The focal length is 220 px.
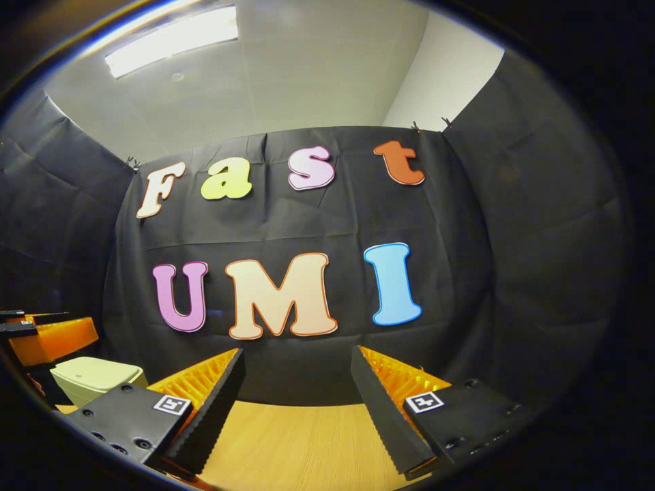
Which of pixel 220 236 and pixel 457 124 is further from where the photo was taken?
pixel 457 124

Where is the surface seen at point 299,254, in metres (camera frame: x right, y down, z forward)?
(-0.091, 0.035, 0.712)

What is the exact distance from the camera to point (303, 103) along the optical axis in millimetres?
2040

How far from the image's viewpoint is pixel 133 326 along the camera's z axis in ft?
1.884

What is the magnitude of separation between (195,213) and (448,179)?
1171 millimetres

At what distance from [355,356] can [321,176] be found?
85.5 centimetres

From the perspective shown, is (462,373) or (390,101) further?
(390,101)

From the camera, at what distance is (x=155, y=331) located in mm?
580

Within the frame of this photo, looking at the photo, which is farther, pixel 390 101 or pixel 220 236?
pixel 390 101

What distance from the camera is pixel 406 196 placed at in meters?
0.846

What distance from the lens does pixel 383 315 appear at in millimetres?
633

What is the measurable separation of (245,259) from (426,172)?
0.922 m

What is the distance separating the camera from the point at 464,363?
0.591m

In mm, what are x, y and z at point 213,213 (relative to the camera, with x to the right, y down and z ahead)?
(-454, -149, 775)

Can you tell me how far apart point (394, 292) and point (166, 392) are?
674 mm

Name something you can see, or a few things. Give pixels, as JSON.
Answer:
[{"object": "pale garbage bin", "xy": [94, 378]}]

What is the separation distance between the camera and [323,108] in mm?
2156

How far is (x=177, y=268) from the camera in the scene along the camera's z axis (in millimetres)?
668
